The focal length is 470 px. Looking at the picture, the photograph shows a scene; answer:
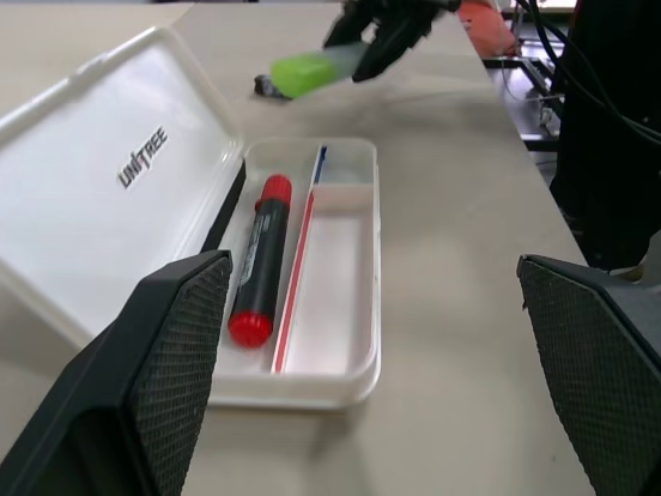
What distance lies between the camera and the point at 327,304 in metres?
0.221

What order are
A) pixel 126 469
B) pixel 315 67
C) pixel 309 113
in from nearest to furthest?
pixel 126 469 < pixel 315 67 < pixel 309 113

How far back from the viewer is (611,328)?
0.068m

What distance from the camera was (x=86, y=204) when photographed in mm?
175

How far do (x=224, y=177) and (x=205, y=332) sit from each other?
19.8 centimetres

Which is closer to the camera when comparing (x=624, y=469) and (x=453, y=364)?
(x=624, y=469)

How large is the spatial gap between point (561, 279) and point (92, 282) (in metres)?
0.146

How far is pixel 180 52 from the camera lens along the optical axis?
0.267 m

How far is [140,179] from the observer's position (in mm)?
208

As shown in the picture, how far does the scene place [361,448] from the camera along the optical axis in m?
0.163

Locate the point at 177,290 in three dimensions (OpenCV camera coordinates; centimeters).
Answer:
(-2.4, 0.7, 7.5)

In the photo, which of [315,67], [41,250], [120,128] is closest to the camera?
[41,250]

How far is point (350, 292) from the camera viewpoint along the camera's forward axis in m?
0.226

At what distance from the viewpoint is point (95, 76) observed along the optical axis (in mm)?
199

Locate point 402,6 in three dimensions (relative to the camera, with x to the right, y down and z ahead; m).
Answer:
(0.049, -0.165, 0.318)

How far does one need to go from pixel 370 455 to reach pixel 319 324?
0.214ft

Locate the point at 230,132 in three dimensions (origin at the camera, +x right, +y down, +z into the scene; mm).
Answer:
(-62, -72, 294)

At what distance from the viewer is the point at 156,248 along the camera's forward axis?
203 mm

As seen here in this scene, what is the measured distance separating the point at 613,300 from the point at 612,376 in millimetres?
11

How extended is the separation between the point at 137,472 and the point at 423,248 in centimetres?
20.3

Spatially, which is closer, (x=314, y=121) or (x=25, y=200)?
(x=25, y=200)
